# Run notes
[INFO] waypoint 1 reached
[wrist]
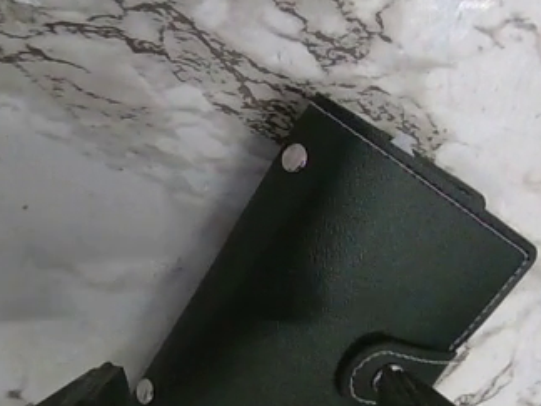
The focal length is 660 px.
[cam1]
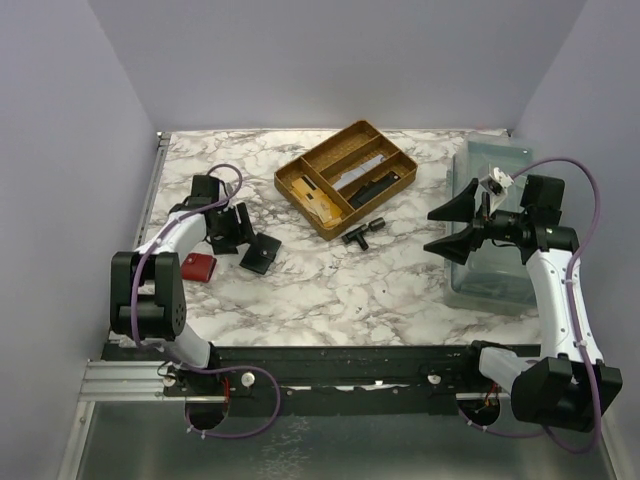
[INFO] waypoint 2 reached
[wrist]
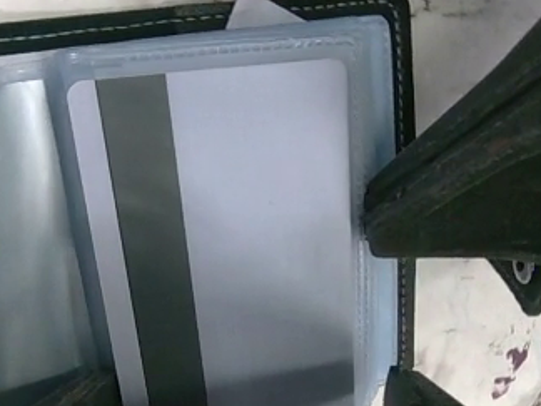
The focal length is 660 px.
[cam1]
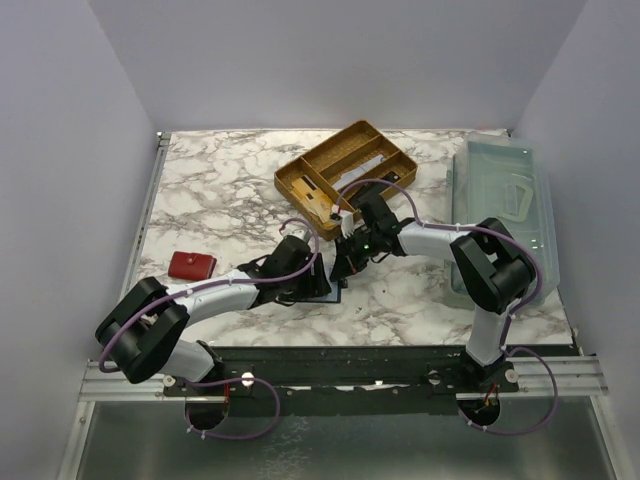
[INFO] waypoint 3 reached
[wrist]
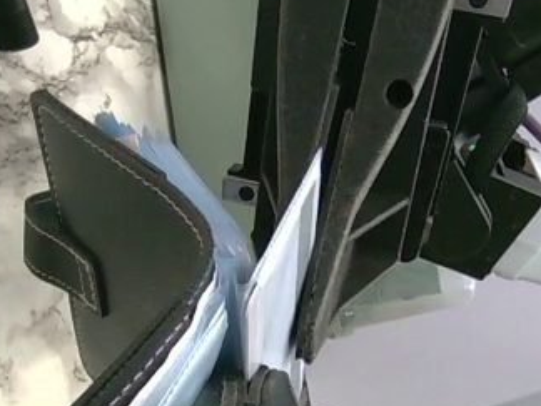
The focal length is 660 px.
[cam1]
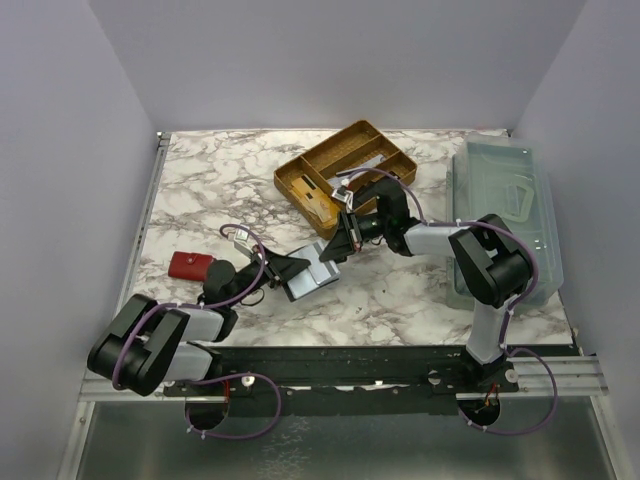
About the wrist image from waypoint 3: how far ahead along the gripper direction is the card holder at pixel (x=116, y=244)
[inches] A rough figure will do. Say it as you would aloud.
one inch
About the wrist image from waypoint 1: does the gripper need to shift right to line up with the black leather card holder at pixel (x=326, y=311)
yes
